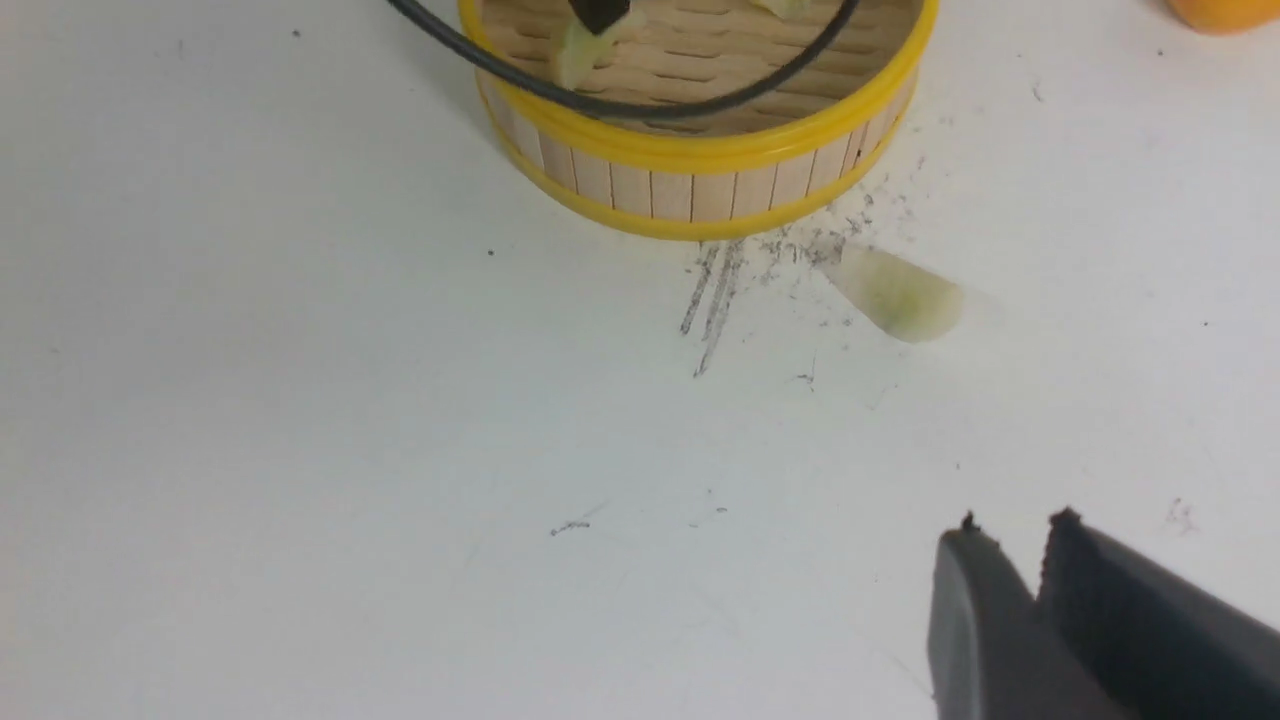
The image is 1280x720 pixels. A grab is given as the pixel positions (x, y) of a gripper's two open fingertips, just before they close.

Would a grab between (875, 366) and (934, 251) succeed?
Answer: Yes

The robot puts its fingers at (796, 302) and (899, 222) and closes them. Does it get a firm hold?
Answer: No

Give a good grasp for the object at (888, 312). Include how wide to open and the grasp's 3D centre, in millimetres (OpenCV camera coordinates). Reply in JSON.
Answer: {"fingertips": [[867, 336], [915, 260]], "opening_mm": 46, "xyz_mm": [106, -36, 412]}

